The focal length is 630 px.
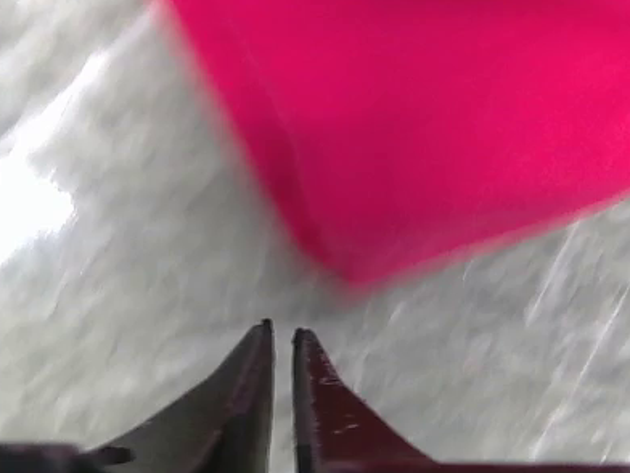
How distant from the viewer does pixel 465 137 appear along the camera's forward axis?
0.442 feet

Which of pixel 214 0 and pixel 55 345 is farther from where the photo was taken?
pixel 55 345

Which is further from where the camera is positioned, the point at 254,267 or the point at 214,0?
the point at 254,267

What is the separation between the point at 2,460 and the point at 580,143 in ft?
0.454

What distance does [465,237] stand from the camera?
0.506ft

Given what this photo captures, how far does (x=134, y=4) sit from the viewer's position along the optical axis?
0.134 m

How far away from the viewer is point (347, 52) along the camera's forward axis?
0.406ft

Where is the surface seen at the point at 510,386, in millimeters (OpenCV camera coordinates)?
(63, 48, 200)

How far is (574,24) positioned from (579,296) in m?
0.091

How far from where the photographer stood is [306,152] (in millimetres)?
130

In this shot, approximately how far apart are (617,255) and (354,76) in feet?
0.364

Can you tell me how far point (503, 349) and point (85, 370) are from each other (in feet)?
0.403

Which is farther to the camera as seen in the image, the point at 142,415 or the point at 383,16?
the point at 142,415

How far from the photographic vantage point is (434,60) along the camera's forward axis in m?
0.127

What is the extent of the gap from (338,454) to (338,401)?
0.021 meters

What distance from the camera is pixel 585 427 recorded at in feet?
0.707

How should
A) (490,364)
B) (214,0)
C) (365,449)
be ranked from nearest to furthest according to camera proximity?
(365,449) → (214,0) → (490,364)

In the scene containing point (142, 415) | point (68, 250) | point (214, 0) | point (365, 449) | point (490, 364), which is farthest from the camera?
point (490, 364)

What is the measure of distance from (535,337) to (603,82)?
86 mm

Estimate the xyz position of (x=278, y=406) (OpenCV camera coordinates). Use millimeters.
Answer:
(-6, 26, 95)

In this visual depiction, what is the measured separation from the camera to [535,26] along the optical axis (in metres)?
0.129

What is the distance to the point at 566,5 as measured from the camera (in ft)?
0.422

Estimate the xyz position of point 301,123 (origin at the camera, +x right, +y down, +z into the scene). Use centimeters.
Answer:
(-0.3, -2.3, 12.8)
